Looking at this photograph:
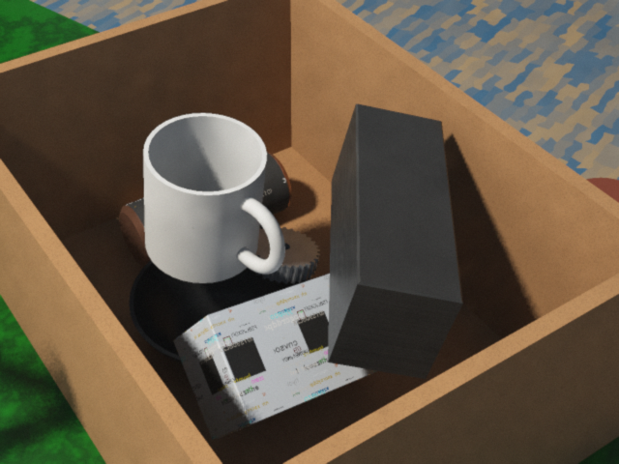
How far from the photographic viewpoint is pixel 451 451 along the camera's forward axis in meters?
0.521

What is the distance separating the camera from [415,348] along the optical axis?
570 millimetres

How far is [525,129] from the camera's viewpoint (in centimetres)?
198.9

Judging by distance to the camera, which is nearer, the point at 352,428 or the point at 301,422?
the point at 352,428

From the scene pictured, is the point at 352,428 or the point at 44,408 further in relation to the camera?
the point at 44,408

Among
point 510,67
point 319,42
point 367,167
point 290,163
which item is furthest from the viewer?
point 510,67

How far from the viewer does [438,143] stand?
0.645 meters

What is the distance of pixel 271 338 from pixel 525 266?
0.616ft

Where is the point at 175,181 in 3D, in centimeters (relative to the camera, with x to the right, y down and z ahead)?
(-9.6, -3.7, 70.6)

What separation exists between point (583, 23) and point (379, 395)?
182.1 cm

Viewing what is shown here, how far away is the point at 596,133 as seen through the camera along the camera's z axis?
197.9 centimetres

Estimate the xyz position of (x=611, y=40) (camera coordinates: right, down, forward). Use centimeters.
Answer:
(69.2, -43.9, 224.6)

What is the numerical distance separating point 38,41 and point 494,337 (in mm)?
592

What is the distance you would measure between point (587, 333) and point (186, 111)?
0.397 meters

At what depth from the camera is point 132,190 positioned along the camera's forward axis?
2.676 ft

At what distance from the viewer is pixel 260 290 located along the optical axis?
2.462 feet

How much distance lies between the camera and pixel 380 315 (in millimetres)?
551

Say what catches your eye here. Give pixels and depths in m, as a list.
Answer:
- box (262, 357): 0.594 m
- mug (210, 219): 0.635 m
